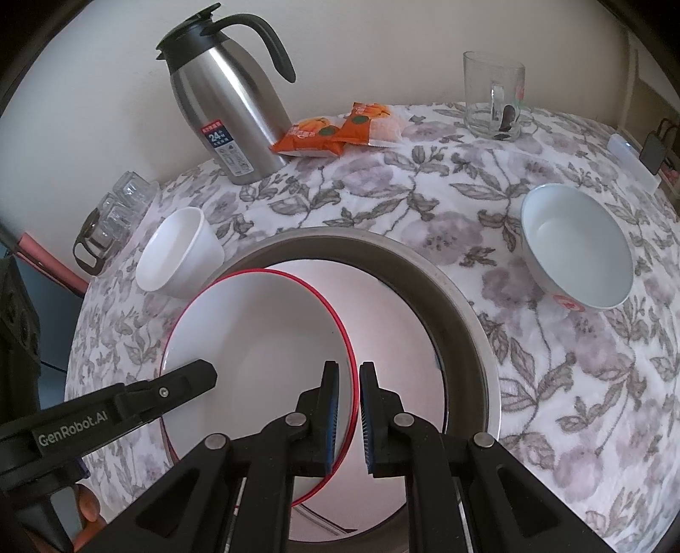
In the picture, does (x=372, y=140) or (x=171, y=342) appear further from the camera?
(x=372, y=140)

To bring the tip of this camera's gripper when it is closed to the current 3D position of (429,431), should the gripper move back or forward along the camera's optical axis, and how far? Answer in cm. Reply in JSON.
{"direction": "back", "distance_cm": 5.8}

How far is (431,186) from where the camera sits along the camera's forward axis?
24.4cm

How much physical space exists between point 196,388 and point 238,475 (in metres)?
0.078

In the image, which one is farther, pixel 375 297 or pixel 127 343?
pixel 127 343

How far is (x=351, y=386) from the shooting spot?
0.100m

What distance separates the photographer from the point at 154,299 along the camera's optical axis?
0.976ft

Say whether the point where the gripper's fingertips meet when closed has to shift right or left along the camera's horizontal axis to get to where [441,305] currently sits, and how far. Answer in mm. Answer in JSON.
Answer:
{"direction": "right", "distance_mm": 50}

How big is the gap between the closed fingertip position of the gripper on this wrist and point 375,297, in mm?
45

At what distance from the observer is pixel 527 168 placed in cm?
22.1

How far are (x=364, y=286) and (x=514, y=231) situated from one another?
0.164 m

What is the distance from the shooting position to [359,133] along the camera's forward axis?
10.62 inches

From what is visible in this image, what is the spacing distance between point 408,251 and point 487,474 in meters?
0.123

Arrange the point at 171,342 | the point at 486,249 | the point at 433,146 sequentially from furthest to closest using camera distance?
the point at 433,146 → the point at 486,249 → the point at 171,342

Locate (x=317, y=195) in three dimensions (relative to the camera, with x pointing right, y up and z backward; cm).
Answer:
(-3.0, 11.8, -27.6)

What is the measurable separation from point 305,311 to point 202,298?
0.059 metres

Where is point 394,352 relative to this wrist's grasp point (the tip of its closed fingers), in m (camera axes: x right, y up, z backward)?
(0.025, 0.009, -0.004)

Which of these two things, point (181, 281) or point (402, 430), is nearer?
point (402, 430)

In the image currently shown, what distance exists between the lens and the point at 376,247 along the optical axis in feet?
0.511

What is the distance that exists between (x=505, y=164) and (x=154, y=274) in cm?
44.4

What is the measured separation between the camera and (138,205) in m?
0.408

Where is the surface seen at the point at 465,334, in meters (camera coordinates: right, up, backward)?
(0.062, -0.017, -0.122)

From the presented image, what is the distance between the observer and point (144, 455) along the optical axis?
20.6cm

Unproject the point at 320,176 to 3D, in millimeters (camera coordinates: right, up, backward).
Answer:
(-29, 152, -296)

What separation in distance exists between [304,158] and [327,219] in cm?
13.6

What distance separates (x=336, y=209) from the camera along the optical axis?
10.42 inches

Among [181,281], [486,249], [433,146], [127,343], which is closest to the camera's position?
[486,249]
